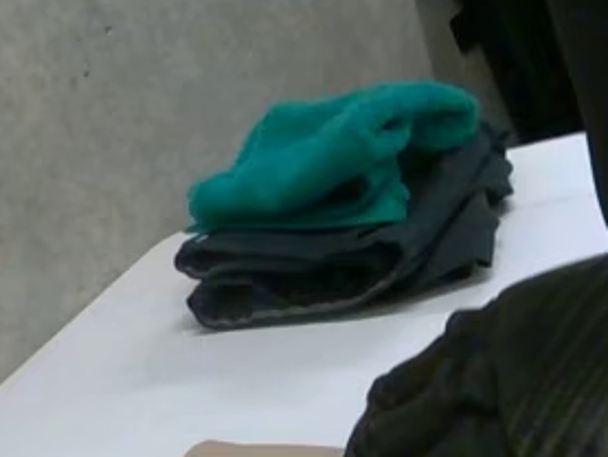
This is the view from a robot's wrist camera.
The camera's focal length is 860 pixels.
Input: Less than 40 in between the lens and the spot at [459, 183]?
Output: yes
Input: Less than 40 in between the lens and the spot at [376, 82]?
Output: no
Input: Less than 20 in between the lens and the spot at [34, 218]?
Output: no
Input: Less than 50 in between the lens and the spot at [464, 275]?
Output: yes
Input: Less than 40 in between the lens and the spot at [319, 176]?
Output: yes
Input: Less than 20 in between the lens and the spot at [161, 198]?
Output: no
